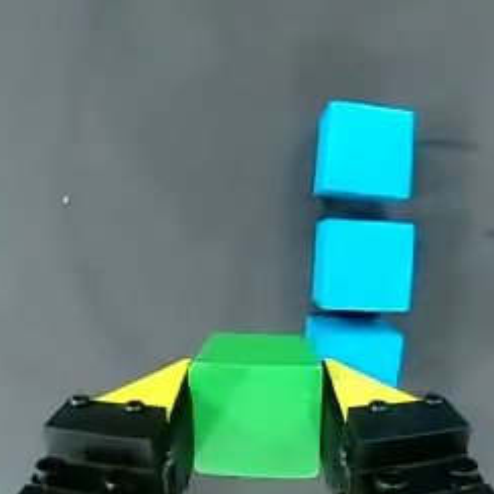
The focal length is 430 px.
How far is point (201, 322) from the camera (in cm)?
16.4
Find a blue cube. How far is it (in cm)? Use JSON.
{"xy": [365, 142], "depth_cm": 13.9}
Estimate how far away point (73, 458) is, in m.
0.064
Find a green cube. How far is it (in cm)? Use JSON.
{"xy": [256, 381], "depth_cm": 9.0}
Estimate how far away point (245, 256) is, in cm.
16.5
